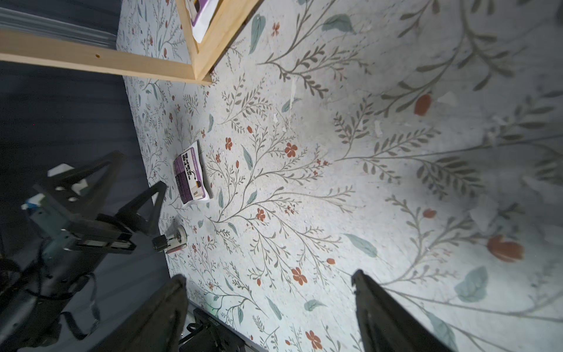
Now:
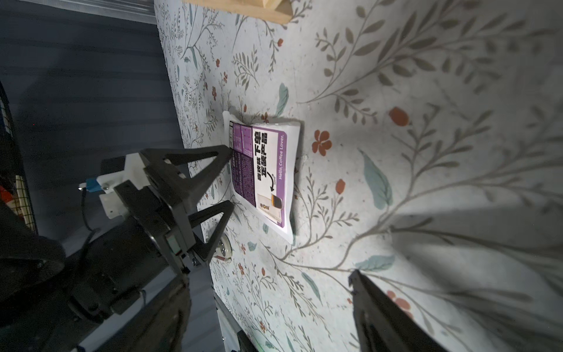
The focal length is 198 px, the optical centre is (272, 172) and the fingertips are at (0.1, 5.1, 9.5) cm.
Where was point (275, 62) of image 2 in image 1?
[206, 102]
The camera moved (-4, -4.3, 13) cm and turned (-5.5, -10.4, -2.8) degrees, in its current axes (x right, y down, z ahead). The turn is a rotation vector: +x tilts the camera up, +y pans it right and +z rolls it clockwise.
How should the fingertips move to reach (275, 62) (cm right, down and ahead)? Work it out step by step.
In image 1: (206, 102)
Lens distortion: small
Corrected for the turn = (206, 102) rotated by (5.5, 10.4, 2.8) degrees = (246, 81)
Shift in x = 246 − 275 = -29 px
Pixels from centre = 246 − 272 = -26 px
Depth = (focal length × move right − pixels from centre × move ahead) ÷ shift = (198 × (-4) − (-26) × 13) ÷ (-29) = (-792 − (-338)) ÷ (-29) = -454 ÷ (-29) = 15.7 cm
Right of the camera ≈ 0.2 cm
Down from the camera ≈ -8.2 cm
Offset = (right, down, depth) − fingertips = (0.2, -8.2, 15.7) − (0.1, 5.1, 9.5) = (0.1, -13.3, 6.2) cm
Between the fingers? no
